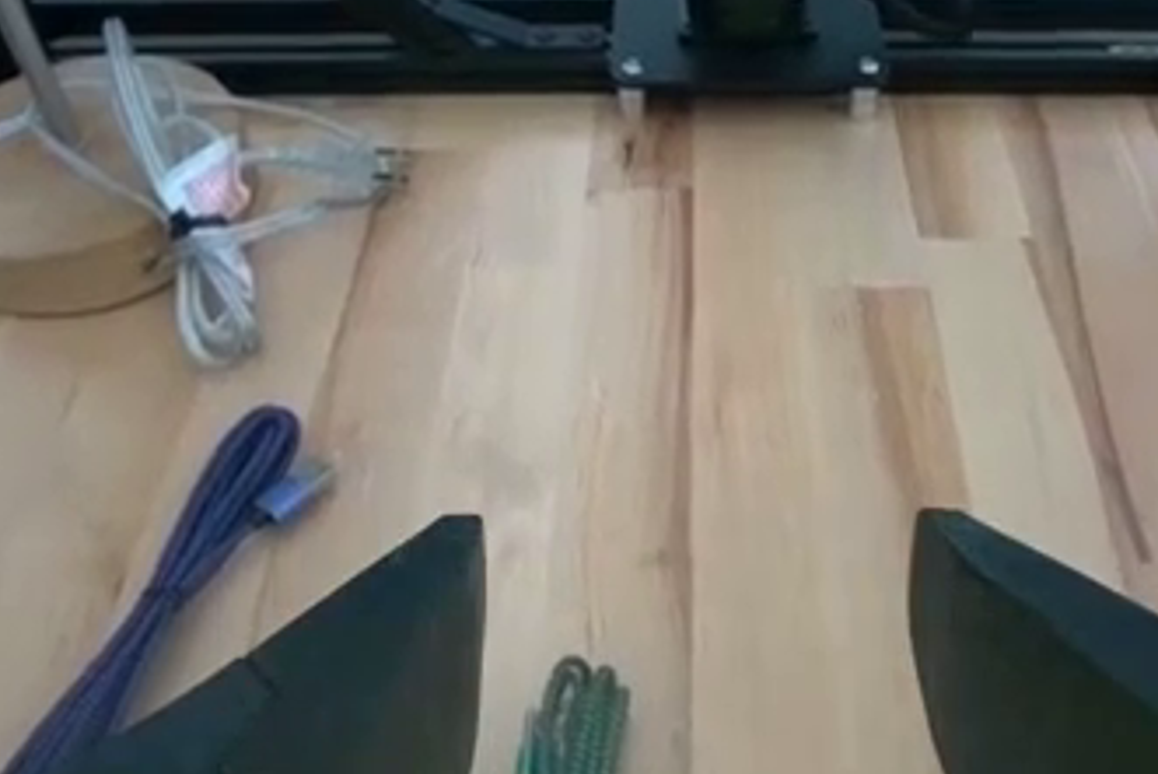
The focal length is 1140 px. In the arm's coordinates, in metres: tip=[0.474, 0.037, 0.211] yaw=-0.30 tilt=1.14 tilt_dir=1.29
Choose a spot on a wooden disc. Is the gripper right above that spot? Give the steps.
Wooden disc: at (43, 250)
Where the gripper would land: below the image
Error right in the image ≈ -0.230 m
Error up in the image ≈ 0.274 m
Image right, in the arm's axes = (cos(yaw), sin(yaw)) = (cos(-0.30), sin(-0.30)) = (0.955, -0.296)
Image up, in the arm's axes = (-sin(yaw), cos(yaw)) = (0.296, 0.955)
Move = error right × image right + error up × image up = -0.230 × (0.955, -0.296) + 0.274 × (0.296, 0.955) = (-0.139, 0.330) m
Target = tip + move = (0.474, 0.037) + (-0.139, 0.330) = (0.335, 0.367) m
Distance to move = √((-0.139)² + 0.330²) = 0.358 m
Lined up (within 0.02 m)? 0.358 ≥ 0.02, so no
